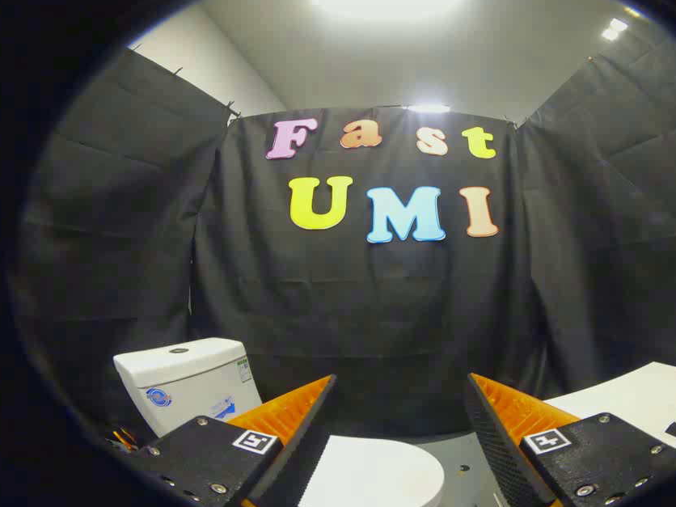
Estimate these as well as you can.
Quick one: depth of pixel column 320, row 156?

1262 mm from the camera.

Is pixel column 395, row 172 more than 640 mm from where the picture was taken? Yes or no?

yes

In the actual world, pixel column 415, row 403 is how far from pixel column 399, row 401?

About 79 mm, straight-line.

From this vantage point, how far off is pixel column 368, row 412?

Looks like 1047 mm.

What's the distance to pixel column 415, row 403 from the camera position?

Roughly 1006 mm from the viewpoint.

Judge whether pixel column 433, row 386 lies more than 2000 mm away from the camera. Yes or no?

no

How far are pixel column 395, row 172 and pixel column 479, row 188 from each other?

417 mm

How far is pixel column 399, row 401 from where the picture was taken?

About 1023 mm.

